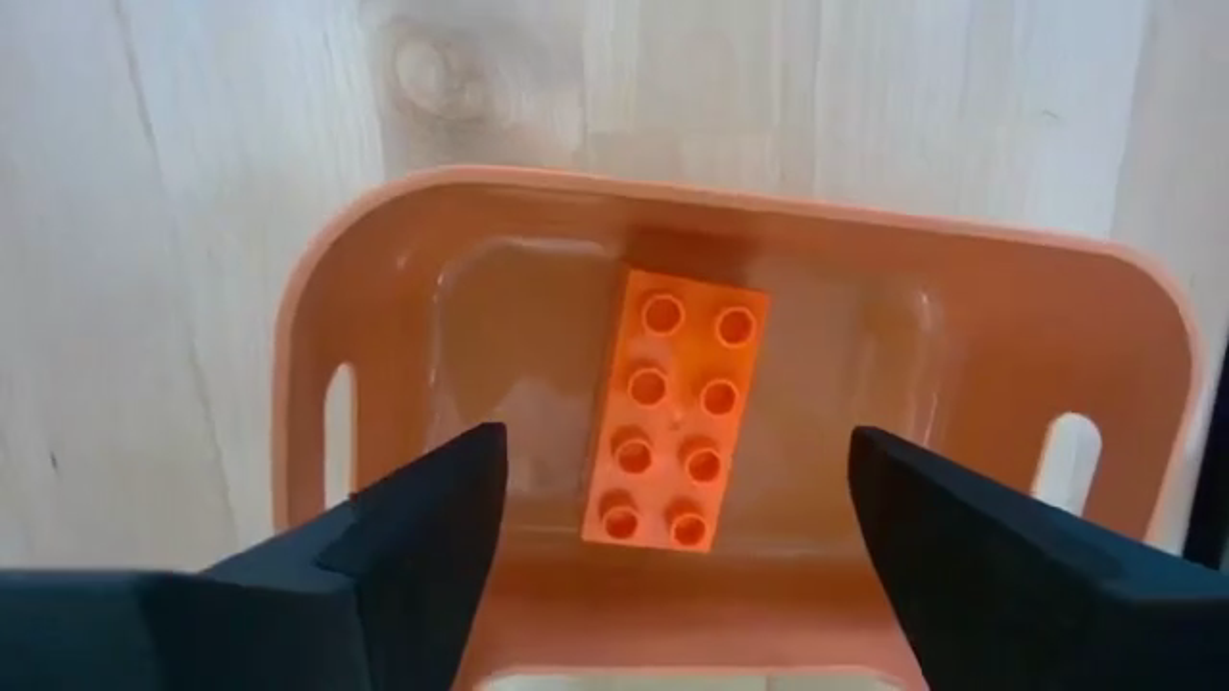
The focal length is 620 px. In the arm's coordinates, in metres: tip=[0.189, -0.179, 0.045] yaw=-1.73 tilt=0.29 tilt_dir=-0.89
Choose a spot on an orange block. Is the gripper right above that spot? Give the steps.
Orange block: pixel (688, 319)
Spot straight below the gripper: (646, 426)
Gap right in the picture ≈ 0.009 m
Gap up in the picture ≈ 0.023 m
Picture right, in the arm's axes = (cos(yaw), sin(yaw)) = (cos(-1.73), sin(-1.73)) = (-0.159, -0.987)
Picture up, in the arm's axes = (-sin(yaw), cos(yaw)) = (0.987, -0.159)
Move = gap right · picture right + gap up · picture up = 0.009 · (-0.159, -0.987) + 0.023 · (0.987, -0.159) = (0.021, -0.013) m
Target = tip + move = (0.189, -0.179) + (0.021, -0.013) = (0.210, -0.192) m
Length of the move = √(0.021² + (-0.013)²) = 0.025 m
Lined up (within 0.02 m)? 0.025 ≥ 0.02, so no
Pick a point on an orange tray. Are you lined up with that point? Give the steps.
Orange tray: pixel (957, 329)
Spot straight below the gripper: (646, 426)
Gap right in the picture ≈ 0.090 m
Gap up in the picture ≈ 0.016 m
Picture right, in the arm's axes = (cos(yaw), sin(yaw)) = (cos(-1.73), sin(-1.73)) = (-0.159, -0.987)
Picture up, in the arm's axes = (-sin(yaw), cos(yaw)) = (0.987, -0.159)
Move = gap right · picture right + gap up · picture up = 0.090 · (-0.159, -0.987) + 0.016 · (0.987, -0.159) = (0.001, -0.091) m
Target = tip + move = (0.189, -0.179) + (0.001, -0.091) = (0.190, -0.270) m
Length of the move = √(0.001² + (-0.091)²) = 0.091 m
Lined up (within 0.02 m)? 0.091 ≥ 0.02, so no
